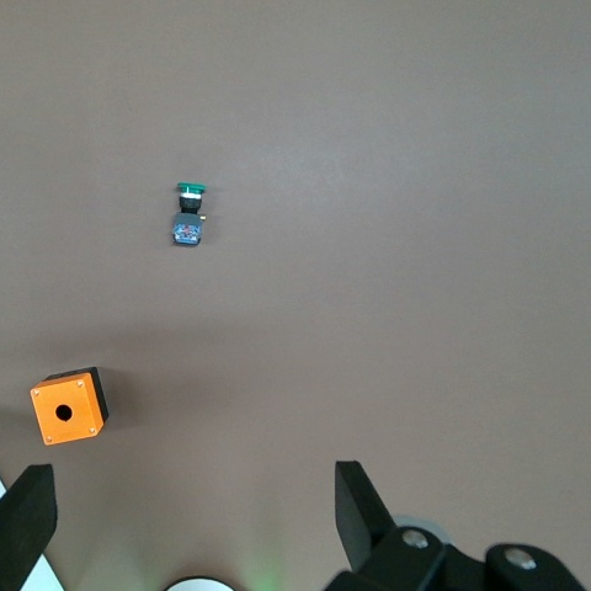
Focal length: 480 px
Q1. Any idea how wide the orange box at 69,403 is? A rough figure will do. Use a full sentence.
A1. The width of the orange box at 69,403 is 9 centimetres.

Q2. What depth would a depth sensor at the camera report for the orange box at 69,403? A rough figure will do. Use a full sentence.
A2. The estimated depth of the orange box at 69,403 from the camera is 61 centimetres.

